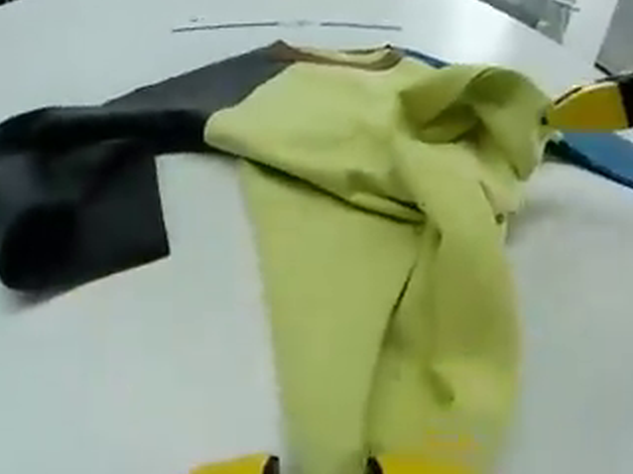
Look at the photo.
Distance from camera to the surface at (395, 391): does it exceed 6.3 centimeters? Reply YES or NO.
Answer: YES
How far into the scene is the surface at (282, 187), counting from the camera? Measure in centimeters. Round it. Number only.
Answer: 21
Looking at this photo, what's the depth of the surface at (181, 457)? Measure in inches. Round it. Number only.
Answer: 5
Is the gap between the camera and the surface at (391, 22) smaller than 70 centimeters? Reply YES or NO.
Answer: YES
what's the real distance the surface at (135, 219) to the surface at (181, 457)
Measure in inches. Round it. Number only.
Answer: 5
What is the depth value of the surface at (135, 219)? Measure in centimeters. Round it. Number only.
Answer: 19
